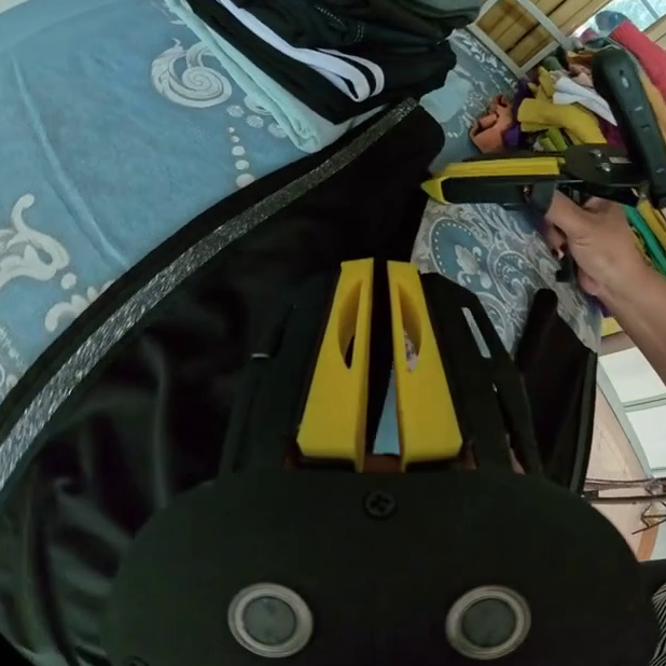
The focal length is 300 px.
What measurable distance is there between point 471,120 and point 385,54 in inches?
12.51

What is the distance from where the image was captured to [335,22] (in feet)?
0.604

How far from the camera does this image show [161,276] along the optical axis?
0.678ft

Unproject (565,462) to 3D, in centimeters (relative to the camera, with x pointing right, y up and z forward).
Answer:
(29.8, -19.2, 31.5)

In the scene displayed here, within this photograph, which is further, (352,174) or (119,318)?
(352,174)

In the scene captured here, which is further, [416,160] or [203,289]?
[416,160]

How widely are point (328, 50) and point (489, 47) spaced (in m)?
0.925

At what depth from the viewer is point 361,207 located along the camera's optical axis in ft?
0.948

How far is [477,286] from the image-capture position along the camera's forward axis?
34.7cm

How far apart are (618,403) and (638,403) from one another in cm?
18.7

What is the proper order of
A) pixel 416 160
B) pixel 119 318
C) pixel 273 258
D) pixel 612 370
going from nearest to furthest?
pixel 119 318 → pixel 273 258 → pixel 416 160 → pixel 612 370

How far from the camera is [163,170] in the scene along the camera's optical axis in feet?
0.714

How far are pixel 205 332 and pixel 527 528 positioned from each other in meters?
0.215

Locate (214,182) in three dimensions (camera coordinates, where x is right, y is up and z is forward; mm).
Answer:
(-109, 127, 238)

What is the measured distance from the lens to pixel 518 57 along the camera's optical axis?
702mm

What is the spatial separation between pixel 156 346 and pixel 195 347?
28 millimetres

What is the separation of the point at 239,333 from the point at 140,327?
7.3 cm

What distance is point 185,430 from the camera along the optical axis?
0.616ft

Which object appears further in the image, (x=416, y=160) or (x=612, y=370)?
(x=612, y=370)

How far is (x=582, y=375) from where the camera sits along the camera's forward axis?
0.389 meters

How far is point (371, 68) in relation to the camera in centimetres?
22.0

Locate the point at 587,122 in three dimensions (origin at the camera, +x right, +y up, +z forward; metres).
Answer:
(0.412, 0.329, 0.292)

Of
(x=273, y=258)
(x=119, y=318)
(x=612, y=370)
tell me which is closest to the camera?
(x=119, y=318)
